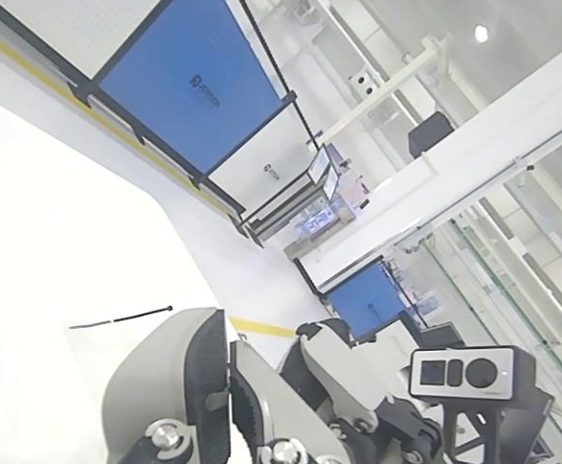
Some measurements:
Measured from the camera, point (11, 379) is 0.25 m away.
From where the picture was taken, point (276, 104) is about 3.33 m away.
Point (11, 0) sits 1.90 m from the camera.
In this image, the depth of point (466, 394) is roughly 0.27 m.
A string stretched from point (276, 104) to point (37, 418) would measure 3.23 m.
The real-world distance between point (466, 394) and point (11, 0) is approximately 2.27 m.
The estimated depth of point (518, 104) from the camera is 3.04 m.
